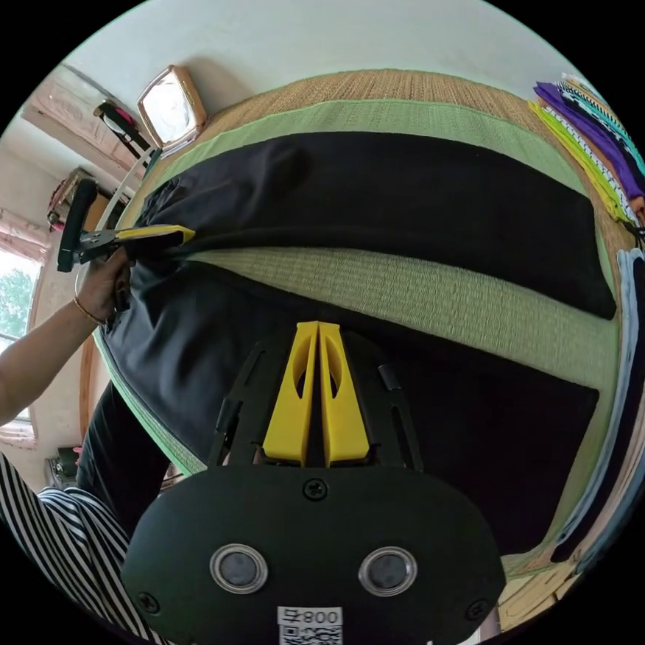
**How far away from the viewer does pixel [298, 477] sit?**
About 45 millimeters from the camera.

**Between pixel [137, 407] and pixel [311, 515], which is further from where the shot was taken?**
Pixel [137, 407].

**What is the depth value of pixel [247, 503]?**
Estimated at 38 millimeters.

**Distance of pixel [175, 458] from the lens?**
It's 177 millimeters away.

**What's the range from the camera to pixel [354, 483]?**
Somewhere near 44 millimeters.

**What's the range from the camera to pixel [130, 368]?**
240 millimeters or so.

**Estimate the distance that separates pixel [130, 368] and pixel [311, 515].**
I get 371 millimeters.

